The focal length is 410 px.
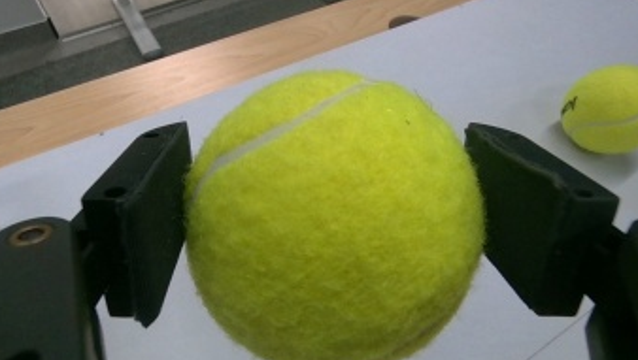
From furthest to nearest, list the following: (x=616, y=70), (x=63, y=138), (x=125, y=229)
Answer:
(x=63, y=138) > (x=616, y=70) > (x=125, y=229)

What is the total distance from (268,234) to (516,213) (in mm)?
54

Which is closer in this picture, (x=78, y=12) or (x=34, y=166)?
(x=34, y=166)

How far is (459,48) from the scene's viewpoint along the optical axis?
1.393 feet

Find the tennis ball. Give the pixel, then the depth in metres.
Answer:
[335,219], 0.074 metres

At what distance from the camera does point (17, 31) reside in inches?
56.75

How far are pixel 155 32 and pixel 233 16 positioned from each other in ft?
1.053

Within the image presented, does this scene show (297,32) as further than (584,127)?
Yes

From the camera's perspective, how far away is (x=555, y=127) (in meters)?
0.357

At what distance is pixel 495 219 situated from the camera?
9.8cm

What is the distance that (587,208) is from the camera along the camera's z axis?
0.076m

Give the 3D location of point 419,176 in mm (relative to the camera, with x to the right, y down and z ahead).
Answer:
(19, -1, 79)

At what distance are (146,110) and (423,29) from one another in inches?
11.70

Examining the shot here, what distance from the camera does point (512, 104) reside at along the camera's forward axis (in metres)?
0.373

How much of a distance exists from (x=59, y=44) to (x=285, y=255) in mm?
1826

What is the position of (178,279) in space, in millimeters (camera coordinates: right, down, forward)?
(-89, 64, 255)

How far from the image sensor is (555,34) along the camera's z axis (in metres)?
0.446

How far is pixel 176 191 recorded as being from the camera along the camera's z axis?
0.305ft
